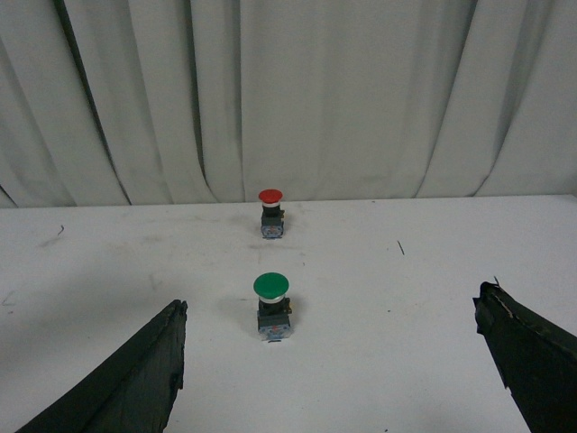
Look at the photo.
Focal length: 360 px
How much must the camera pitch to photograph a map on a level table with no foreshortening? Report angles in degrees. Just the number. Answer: 60
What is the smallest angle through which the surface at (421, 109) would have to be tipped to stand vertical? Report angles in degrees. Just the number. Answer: 4
